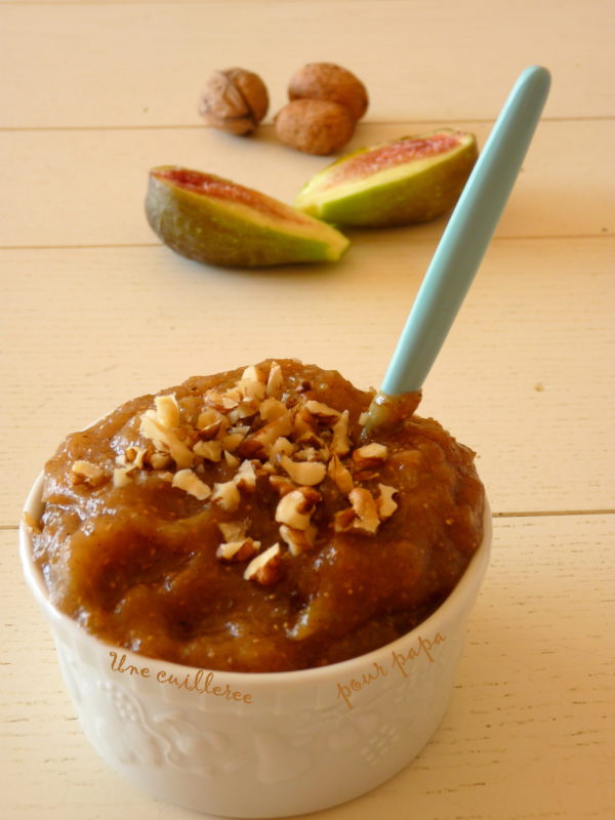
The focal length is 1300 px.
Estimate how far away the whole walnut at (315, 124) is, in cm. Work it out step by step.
Endpoints: (274, 128), (355, 128)
True size ≈ 3.2 cm
Size in the image = 355 − 274 = 81 px
Distance = focal length × true size ÷ size in the image = 1300 × 3.2 ÷ 81 = 51.4 cm
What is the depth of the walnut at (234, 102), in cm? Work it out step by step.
Endpoints: (199, 102), (269, 102)
True size ≈ 2.8 cm
Size in the image = 269 − 199 = 70 px
Distance = focal length × true size ÷ size in the image = 1300 × 2.8 ÷ 70 = 52.0 cm
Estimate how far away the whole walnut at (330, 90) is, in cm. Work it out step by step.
Endpoints: (291, 78), (369, 104)
True size ≈ 3.4 cm
Size in the image = √((369 − 291)² + (104 − 78)²) = 82 px
Distance = focal length × true size ÷ size in the image = 1300 × 3.4 ÷ 82 = 53.9 cm
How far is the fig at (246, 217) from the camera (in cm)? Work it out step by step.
Endpoints: (146, 186), (345, 253)
True size ≈ 7.0 cm
Size in the image = √((345 − 146)² + (253 − 186)²) = 210 px
Distance = focal length × true size ÷ size in the image = 1300 × 7.0 ÷ 210 = 43.3 cm
